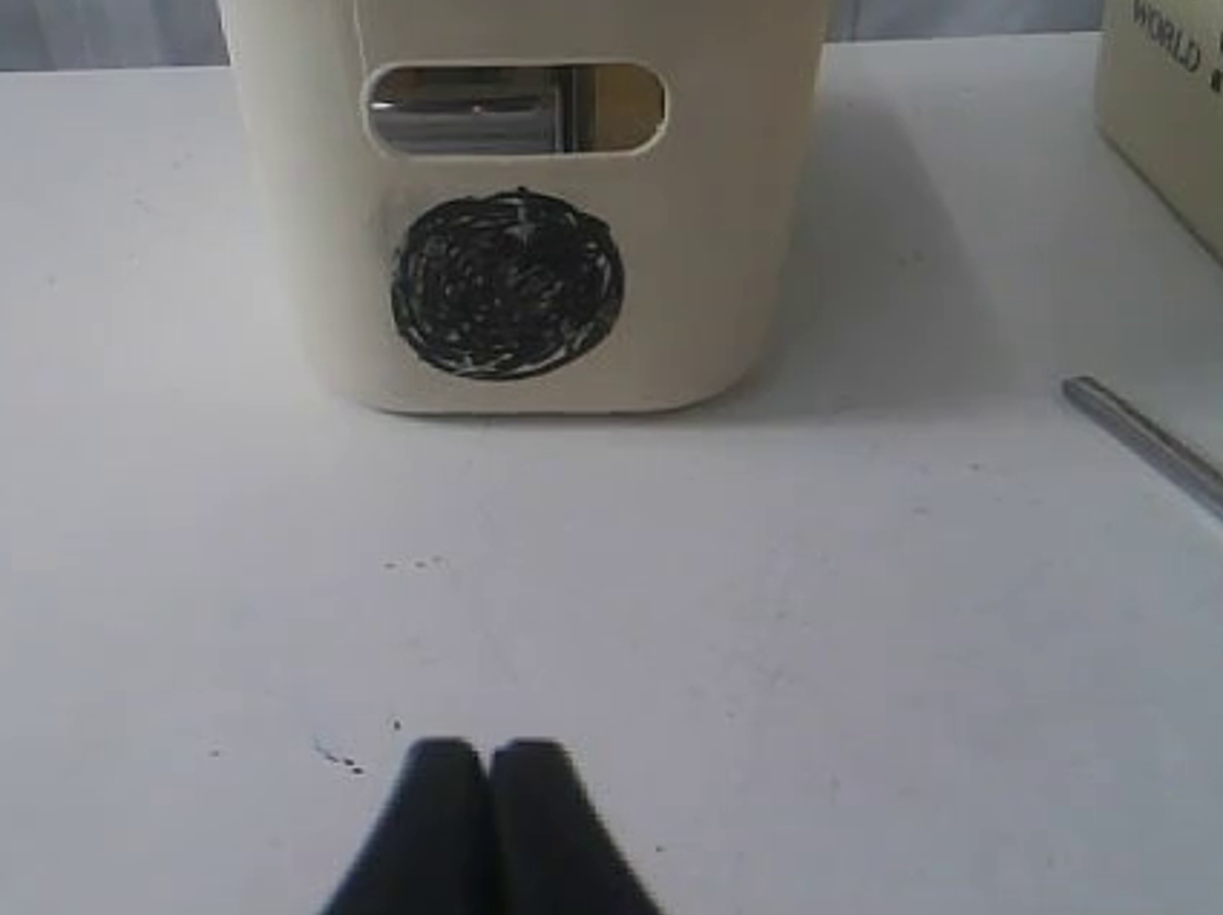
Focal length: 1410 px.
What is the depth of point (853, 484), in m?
0.410
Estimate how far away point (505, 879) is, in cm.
9.2
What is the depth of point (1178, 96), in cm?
50.8
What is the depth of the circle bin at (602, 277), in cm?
39.5
